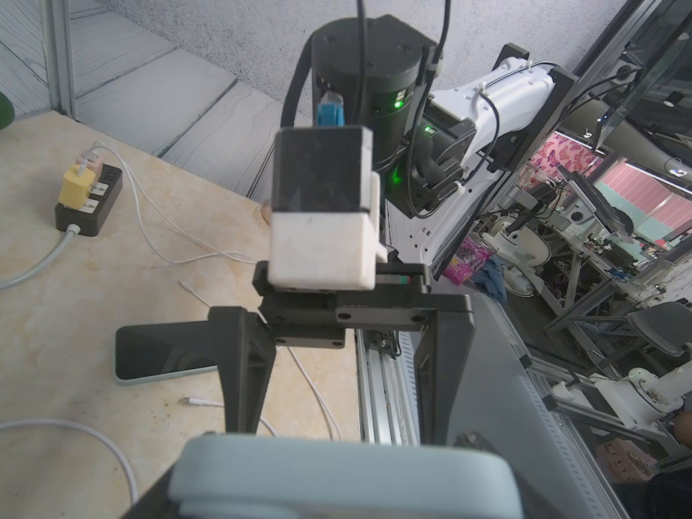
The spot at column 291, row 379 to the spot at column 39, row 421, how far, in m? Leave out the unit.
0.260
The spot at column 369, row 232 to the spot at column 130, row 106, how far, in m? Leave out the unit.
0.767
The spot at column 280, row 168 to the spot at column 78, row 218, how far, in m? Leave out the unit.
0.480
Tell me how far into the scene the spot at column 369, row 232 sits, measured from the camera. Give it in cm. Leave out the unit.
7.9
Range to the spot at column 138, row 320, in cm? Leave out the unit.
35.7
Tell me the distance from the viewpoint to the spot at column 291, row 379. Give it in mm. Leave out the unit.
406
